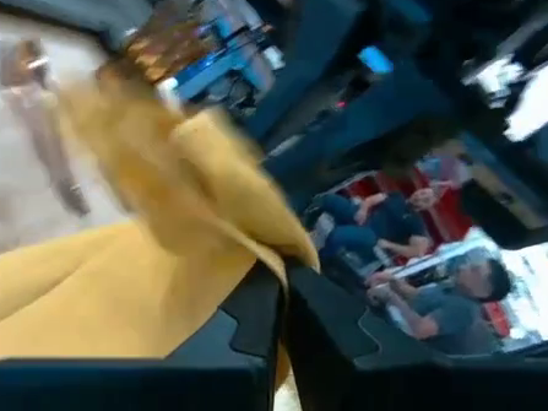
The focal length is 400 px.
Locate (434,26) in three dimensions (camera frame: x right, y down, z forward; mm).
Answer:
(57, -64, 146)

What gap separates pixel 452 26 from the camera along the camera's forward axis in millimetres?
146

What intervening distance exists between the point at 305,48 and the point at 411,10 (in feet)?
0.129

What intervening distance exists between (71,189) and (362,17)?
344mm

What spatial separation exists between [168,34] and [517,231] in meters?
0.490

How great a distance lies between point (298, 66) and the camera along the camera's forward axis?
0.515 feet

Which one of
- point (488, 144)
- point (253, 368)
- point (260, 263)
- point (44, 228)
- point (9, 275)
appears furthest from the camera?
point (44, 228)

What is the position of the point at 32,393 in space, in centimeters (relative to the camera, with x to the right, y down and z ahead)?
(-2.1, 1.6, 3.2)

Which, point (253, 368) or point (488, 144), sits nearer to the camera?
point (253, 368)

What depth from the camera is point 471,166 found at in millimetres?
153

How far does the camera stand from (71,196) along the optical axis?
388 millimetres

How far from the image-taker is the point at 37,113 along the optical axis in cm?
39.6

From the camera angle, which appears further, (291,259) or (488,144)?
(488,144)

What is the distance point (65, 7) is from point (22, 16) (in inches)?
3.16

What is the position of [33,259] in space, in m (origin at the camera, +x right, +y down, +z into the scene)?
(-0.194, 0.044, 0.304)

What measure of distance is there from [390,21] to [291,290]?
0.119m

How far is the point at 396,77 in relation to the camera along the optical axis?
0.151 m

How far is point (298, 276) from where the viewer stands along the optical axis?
0.091 m

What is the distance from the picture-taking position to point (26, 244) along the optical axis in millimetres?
315

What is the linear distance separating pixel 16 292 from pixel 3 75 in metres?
0.233

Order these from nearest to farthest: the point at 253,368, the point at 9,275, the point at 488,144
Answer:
the point at 253,368, the point at 488,144, the point at 9,275

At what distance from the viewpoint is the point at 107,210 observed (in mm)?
429

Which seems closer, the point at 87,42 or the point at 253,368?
the point at 253,368
